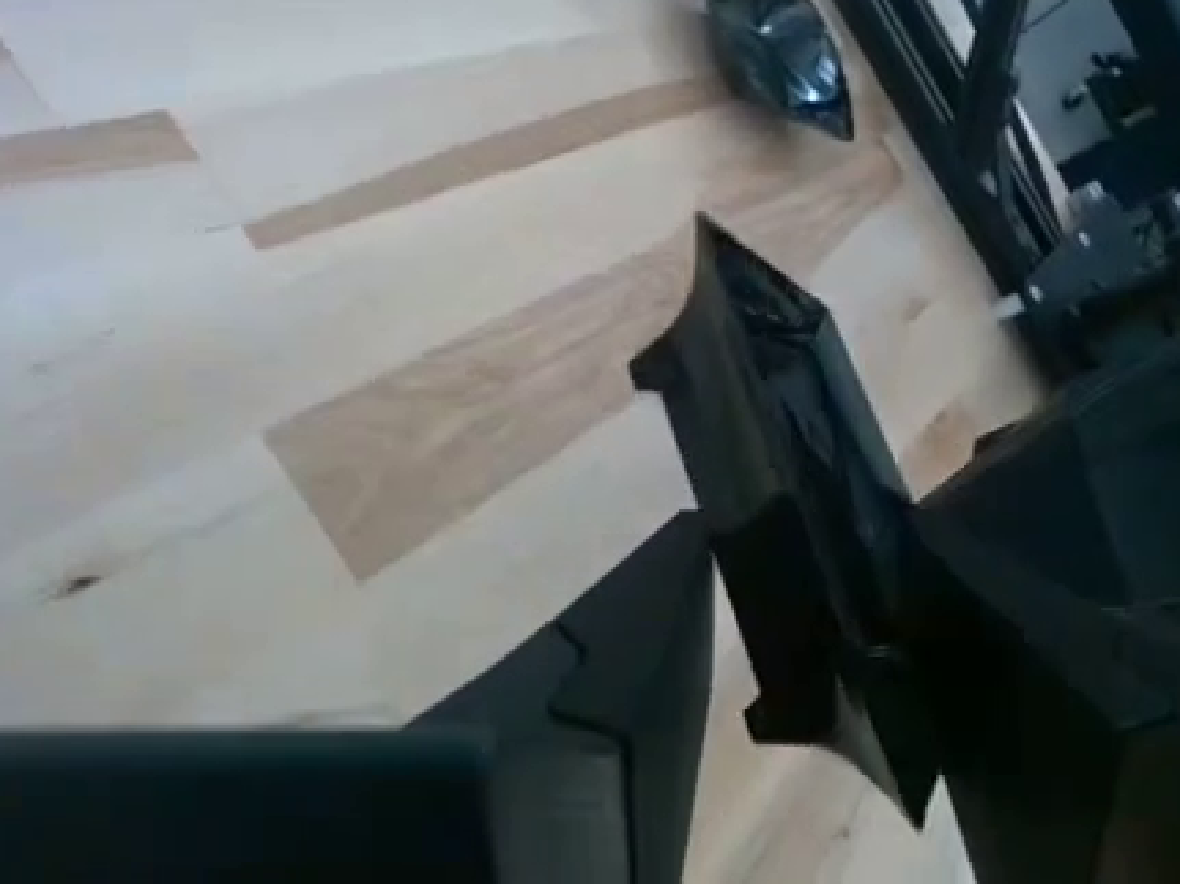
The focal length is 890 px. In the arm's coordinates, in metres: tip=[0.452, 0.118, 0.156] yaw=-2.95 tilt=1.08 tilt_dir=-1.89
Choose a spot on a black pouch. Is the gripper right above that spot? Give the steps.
Black pouch: at (765, 420)
Spot straight below the gripper: (808, 550)
Error right in the image ≈ -0.016 m
Error up in the image ≈ 0.009 m
Image right, in the arm's axes = (cos(yaw), sin(yaw)) = (cos(-2.95), sin(-2.95)) = (-0.982, -0.190)
Image up, in the arm's axes = (-sin(yaw), cos(yaw)) = (0.190, -0.982)
Move = error right × image right + error up × image up = -0.016 × (-0.982, -0.190) + 0.009 × (0.190, -0.982) = (0.017, -0.006) m
Target = tip + move = (0.452, 0.118) + (0.017, -0.006) = (0.469, 0.112) m
Distance to move = √(0.017² + (-0.006)²) = 0.018 m
Lined up (within 0.02 m)? 0.018 < 0.02, so yes
